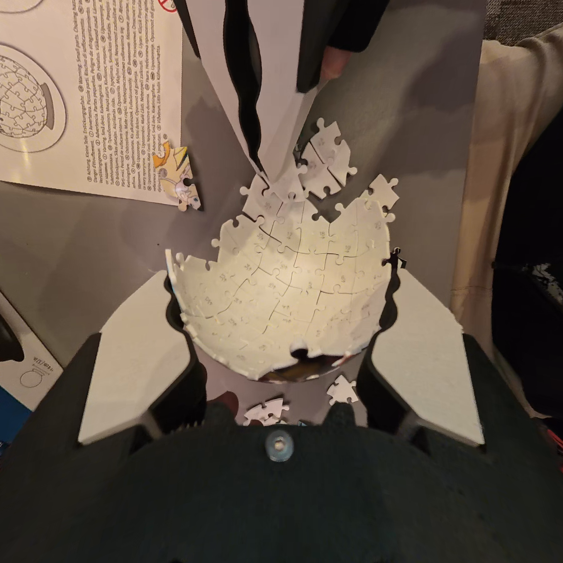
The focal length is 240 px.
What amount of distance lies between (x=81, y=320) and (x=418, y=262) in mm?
283

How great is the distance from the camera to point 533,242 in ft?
0.657

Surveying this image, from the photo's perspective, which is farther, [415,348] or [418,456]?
[415,348]

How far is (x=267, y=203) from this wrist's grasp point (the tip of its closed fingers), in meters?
0.056

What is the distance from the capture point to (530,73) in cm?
21.7

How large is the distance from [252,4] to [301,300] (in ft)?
0.484

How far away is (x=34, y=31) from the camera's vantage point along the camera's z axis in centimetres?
12.7

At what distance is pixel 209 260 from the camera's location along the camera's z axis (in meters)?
0.182

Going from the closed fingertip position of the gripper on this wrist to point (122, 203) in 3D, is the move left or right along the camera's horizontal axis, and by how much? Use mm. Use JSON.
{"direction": "left", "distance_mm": 108}

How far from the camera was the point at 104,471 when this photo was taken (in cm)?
4.8

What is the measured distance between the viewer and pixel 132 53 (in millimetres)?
137

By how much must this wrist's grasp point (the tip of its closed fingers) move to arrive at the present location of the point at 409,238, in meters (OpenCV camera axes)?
(0.112, -0.027, 0.065)

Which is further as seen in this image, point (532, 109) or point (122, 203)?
point (532, 109)

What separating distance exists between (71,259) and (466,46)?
31.7 cm

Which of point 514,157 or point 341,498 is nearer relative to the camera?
point 341,498

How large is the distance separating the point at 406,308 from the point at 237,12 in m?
0.138

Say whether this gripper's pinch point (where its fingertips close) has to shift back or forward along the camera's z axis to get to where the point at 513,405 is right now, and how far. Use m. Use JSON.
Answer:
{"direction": "back", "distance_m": 0.083}

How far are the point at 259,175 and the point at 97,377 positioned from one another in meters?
0.146

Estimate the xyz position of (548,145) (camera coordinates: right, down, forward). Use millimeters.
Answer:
(229, -117, 203)

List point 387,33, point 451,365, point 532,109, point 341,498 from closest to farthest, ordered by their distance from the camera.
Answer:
point 341,498 < point 451,365 < point 387,33 < point 532,109

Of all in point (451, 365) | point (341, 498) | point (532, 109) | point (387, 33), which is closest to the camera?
point (341, 498)

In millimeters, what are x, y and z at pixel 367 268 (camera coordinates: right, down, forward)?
(58, -9, 160)

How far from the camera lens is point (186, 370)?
6.8cm

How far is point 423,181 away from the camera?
19.4cm

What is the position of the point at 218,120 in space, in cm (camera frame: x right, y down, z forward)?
(-4.1, -10.6, 15.6)

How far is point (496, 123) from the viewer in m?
0.214

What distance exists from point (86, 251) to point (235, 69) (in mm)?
149
